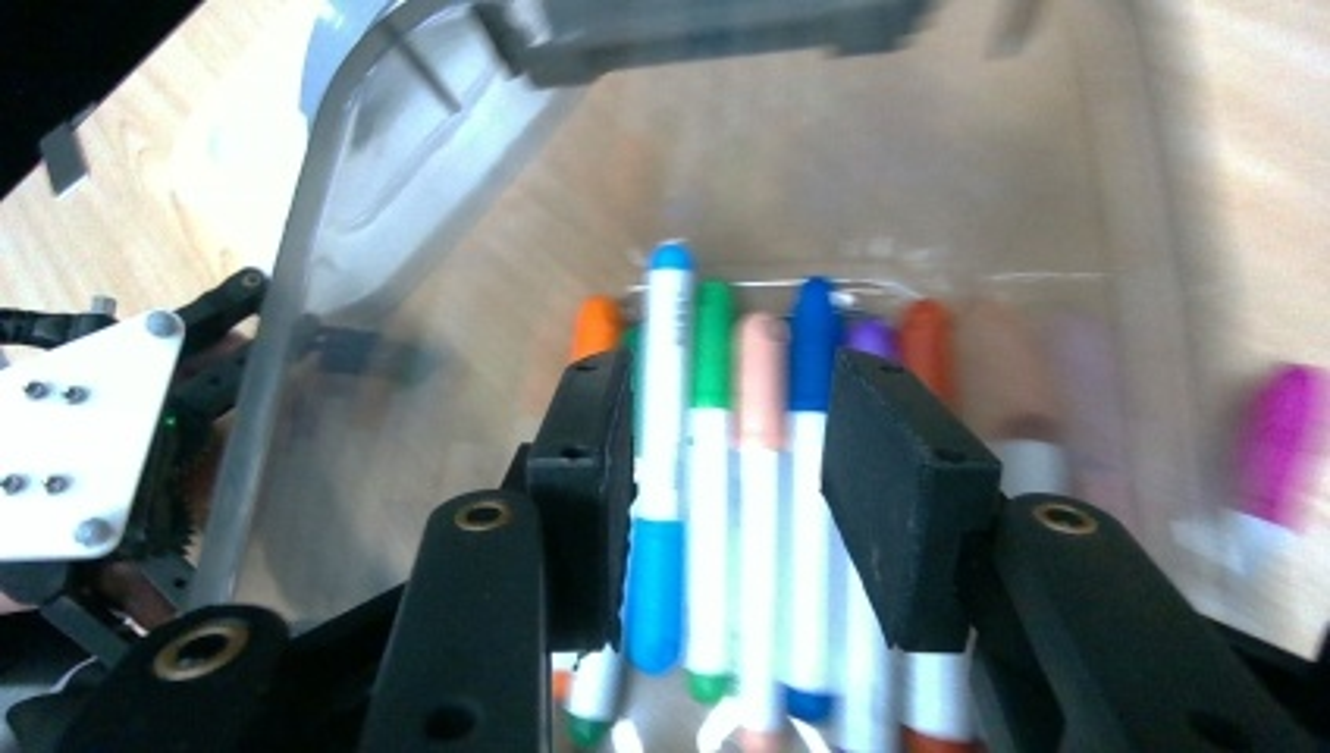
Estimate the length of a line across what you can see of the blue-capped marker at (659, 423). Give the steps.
Physical size ~ 13.5 cm
Endpoints: (652, 673), (665, 243)
Size in pixels = sqrt((665 - 652)**2 + (673 - 243)**2) = 430 px
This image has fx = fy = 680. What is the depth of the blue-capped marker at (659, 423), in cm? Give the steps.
Depth = focal length * physical size / size in pixels = 680 * 13.5 / 430 = 21.3 cm
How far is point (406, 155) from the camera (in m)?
0.169
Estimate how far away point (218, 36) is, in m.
0.377
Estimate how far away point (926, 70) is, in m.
0.258
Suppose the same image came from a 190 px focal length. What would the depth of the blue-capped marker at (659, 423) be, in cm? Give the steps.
Depth = focal length * physical size / size in pixels = 190 * 13.5 / 430 = 6.0 cm
